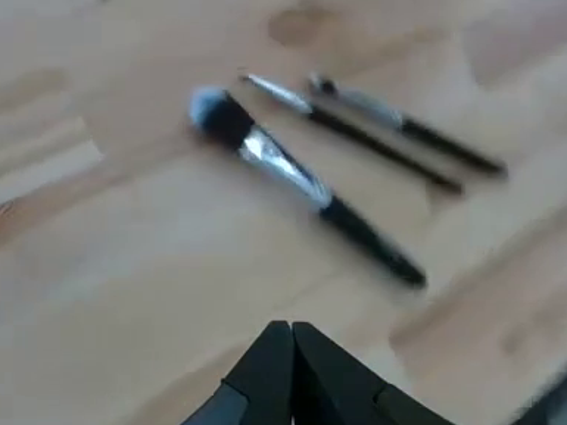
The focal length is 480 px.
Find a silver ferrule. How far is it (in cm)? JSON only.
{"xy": [259, 150], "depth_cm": 20.8}
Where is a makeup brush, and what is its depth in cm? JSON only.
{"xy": [221, 118], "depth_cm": 19.9}
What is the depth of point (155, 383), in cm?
20.0
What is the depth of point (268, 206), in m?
0.22
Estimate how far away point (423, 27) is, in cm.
25.2
